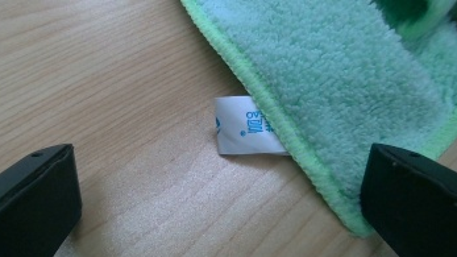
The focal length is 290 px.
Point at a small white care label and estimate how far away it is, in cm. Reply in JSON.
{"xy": [246, 137], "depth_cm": 9.5}
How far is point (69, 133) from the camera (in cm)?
10.9
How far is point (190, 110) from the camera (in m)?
0.11
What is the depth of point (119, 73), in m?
0.12
